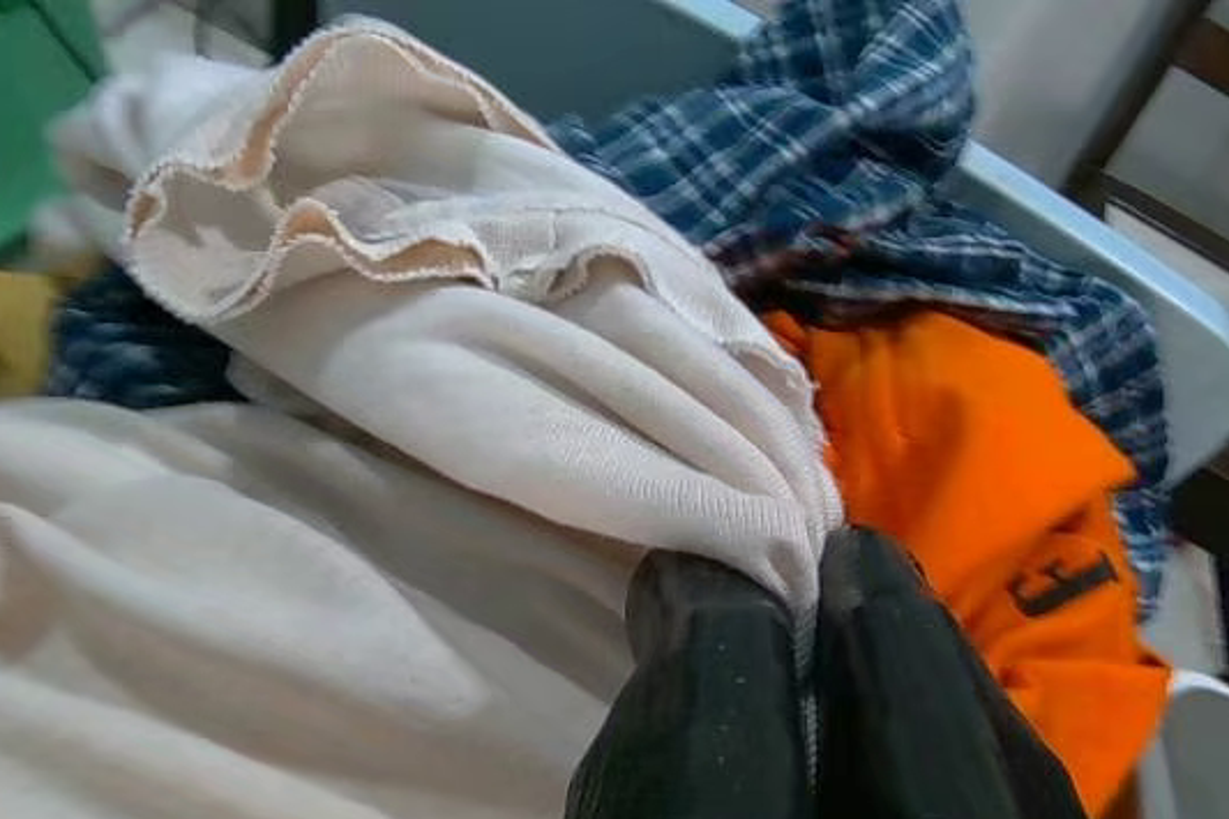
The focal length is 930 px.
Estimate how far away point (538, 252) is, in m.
0.115
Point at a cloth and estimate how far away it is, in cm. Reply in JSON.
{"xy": [460, 264], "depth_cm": 11.2}
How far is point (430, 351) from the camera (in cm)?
10.5
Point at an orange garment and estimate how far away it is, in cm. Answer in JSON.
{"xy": [960, 455], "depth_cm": 19.8}
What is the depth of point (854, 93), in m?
0.238
